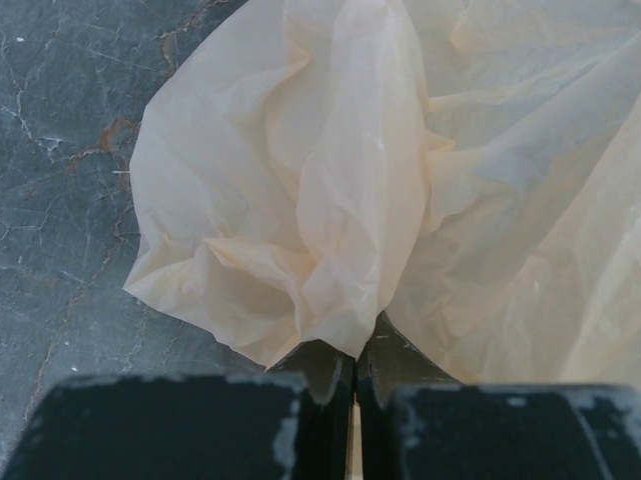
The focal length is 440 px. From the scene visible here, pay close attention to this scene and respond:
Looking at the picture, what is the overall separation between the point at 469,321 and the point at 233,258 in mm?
106

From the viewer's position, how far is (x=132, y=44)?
7.33 inches

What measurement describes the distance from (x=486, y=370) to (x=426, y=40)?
146 mm

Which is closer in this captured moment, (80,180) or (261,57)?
(261,57)

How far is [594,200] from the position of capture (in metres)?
0.188

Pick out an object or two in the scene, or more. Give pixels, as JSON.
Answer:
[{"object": "plastic bag", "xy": [333, 180]}]

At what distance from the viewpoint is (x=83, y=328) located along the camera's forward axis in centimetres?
20.4

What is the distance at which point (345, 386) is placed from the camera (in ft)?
0.224

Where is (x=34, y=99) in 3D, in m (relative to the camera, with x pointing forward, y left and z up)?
(0.181, 0.112, 0.055)

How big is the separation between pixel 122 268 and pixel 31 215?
0.132 ft

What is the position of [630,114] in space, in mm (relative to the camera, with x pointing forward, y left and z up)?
(185, -143, 58)

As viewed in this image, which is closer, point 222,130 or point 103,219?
point 222,130

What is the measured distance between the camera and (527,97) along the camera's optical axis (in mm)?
184

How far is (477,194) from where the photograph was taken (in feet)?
0.608

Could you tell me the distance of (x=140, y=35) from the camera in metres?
0.186

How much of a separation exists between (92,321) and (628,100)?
263 millimetres

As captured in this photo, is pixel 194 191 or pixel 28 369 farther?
pixel 28 369

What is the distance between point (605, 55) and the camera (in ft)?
0.599
